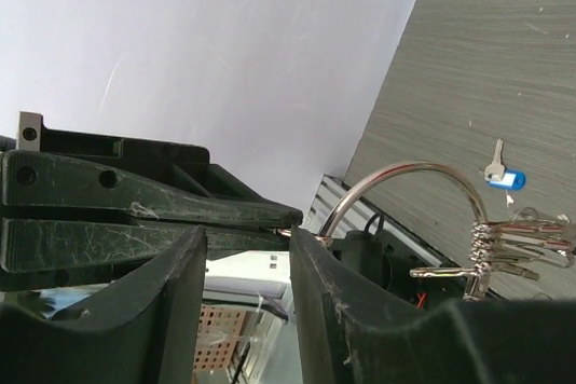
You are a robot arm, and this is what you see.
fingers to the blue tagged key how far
Looks like 44.3 cm.
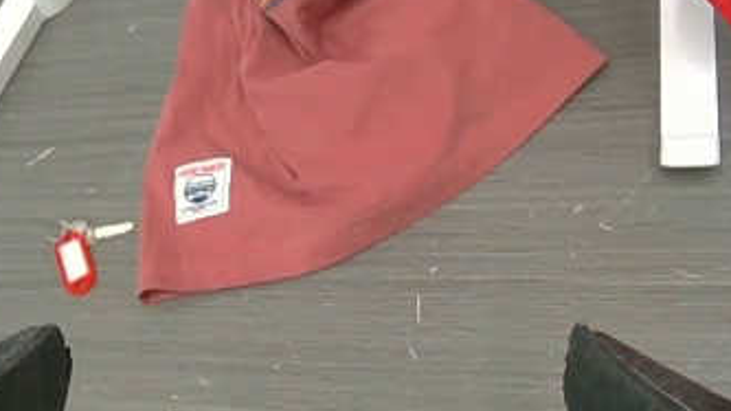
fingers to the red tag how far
Looks like 44.5 cm.
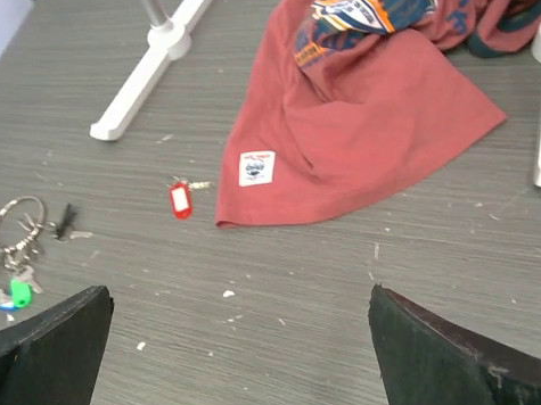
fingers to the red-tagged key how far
Looks like 38.9 cm.
